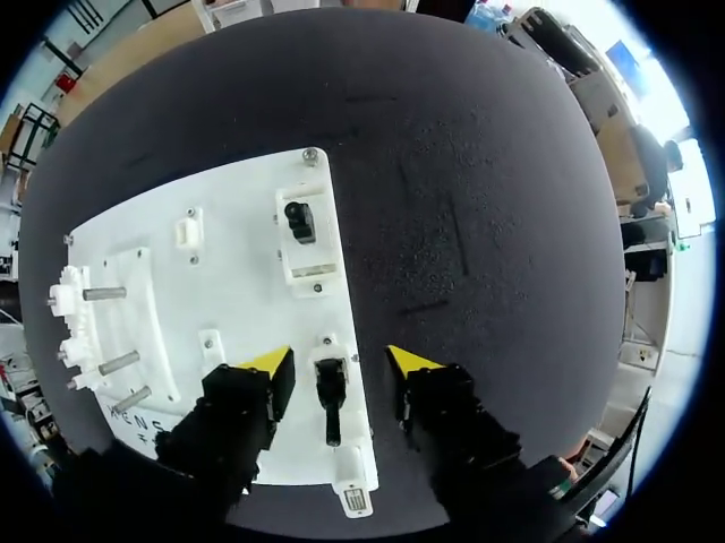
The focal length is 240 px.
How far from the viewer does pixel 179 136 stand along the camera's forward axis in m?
0.141

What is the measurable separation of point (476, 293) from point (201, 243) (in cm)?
19.2

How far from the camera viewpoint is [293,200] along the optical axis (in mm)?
119

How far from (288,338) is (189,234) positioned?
0.088 m

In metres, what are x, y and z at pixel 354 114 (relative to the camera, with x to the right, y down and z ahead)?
(0.003, -0.111, 0.153)

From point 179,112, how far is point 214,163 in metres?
0.083

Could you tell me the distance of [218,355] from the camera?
0.429 ft

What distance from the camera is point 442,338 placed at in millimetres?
154

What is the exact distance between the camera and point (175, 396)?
123mm

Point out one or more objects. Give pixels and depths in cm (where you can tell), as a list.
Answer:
- white board (228, 284): 13.5 cm
- white strip (349, 458)

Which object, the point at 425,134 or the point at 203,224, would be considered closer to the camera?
the point at 203,224

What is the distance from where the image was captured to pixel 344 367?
0.400 feet

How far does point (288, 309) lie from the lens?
0.138 meters

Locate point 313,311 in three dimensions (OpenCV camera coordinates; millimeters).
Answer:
(-21, 28, 138)

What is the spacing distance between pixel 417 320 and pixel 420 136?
0.135 metres

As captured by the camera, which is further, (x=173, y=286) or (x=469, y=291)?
(x=469, y=291)

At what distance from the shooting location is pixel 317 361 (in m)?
0.120
